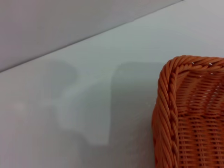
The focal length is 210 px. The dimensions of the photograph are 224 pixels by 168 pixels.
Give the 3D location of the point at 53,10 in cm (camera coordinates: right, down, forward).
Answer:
(-5.6, -7.5, 21.5)

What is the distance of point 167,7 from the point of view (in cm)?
35.1

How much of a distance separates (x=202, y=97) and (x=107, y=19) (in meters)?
0.160

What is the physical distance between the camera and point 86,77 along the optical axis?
0.281m

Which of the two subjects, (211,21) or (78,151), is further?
(211,21)

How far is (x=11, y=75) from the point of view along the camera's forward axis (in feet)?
0.876

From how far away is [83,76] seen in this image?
0.281m

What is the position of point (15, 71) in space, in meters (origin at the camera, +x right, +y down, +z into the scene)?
(-0.117, -0.017, 0.269)

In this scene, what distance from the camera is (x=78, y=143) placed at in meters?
0.250

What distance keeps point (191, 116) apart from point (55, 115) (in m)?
0.176

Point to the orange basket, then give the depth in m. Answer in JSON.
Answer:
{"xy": [189, 115], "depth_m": 0.285}

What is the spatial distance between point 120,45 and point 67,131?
14.2 centimetres

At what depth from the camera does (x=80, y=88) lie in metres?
0.274

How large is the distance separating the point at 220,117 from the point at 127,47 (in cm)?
15.9

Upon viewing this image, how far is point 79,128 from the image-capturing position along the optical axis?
0.841ft

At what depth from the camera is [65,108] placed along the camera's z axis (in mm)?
262

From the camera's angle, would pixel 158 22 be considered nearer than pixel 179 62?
No
